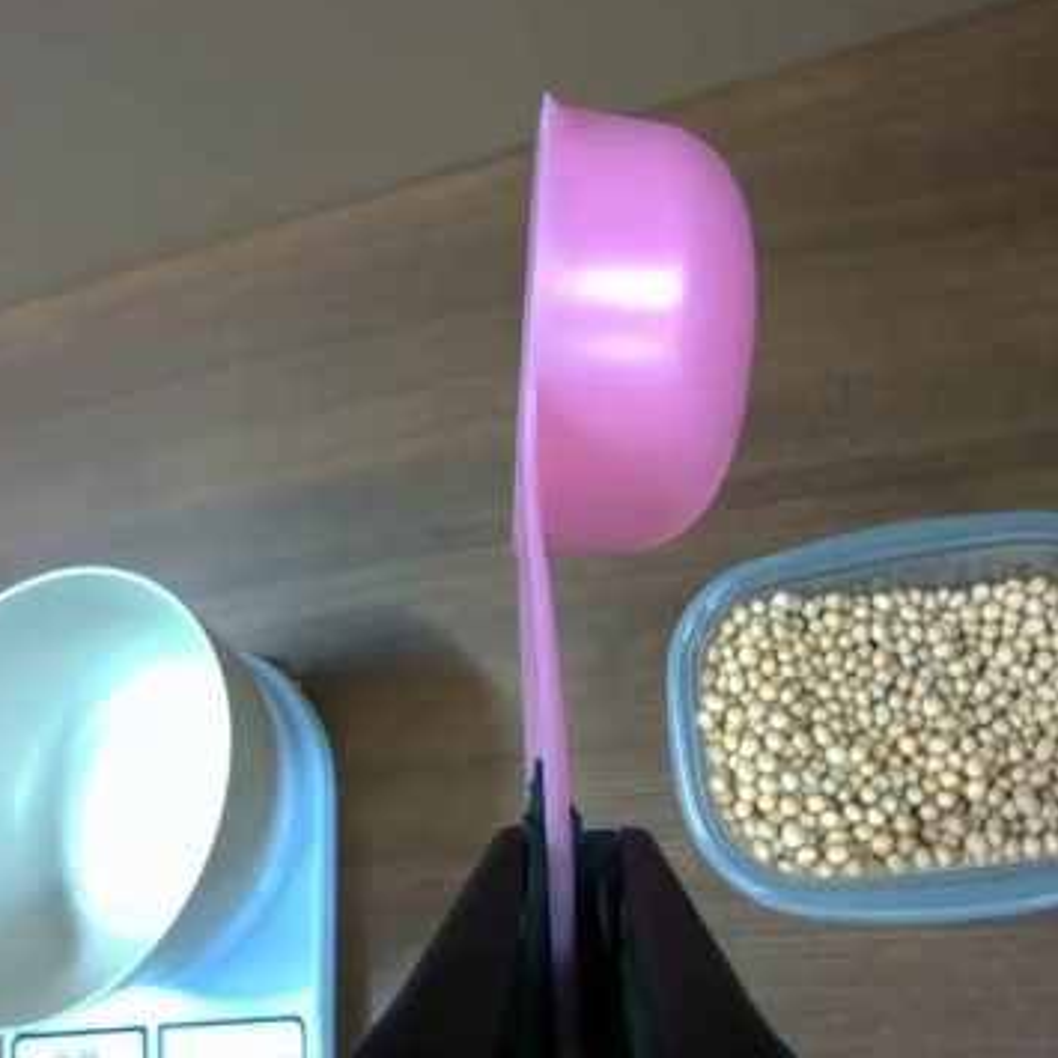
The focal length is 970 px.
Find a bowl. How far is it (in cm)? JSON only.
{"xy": [967, 549], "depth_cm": 32.2}
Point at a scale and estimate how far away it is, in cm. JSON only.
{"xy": [245, 1002], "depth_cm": 38.3}
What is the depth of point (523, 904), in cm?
7.6
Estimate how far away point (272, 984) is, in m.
0.382
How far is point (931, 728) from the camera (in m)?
0.326
